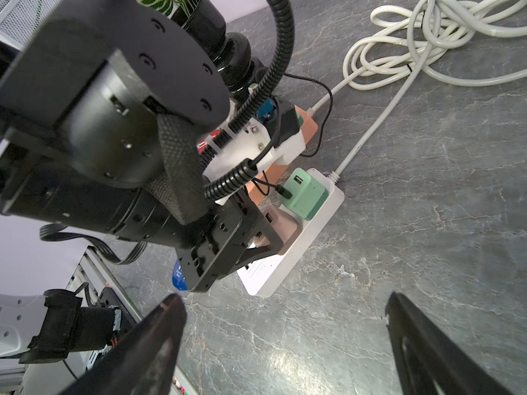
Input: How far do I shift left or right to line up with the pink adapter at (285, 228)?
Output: 0.1 centimetres right, roughly.
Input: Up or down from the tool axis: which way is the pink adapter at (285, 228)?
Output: Move the gripper down.
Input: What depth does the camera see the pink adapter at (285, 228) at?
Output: Roughly 25.6 centimetres from the viewpoint.
